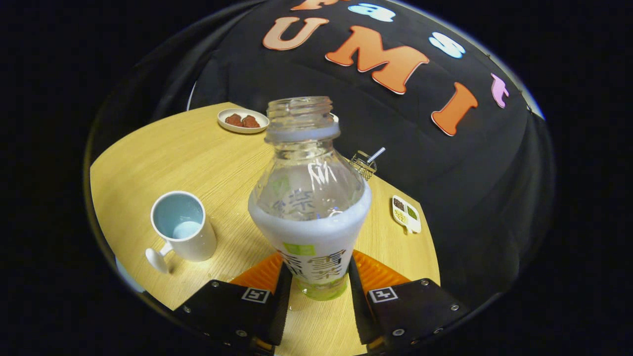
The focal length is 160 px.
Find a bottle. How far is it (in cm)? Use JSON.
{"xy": [310, 197], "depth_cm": 6.7}
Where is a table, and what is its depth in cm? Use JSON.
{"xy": [207, 153], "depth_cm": 34.0}
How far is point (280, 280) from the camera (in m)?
0.091
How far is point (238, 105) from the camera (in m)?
0.660
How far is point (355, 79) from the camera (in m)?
0.476
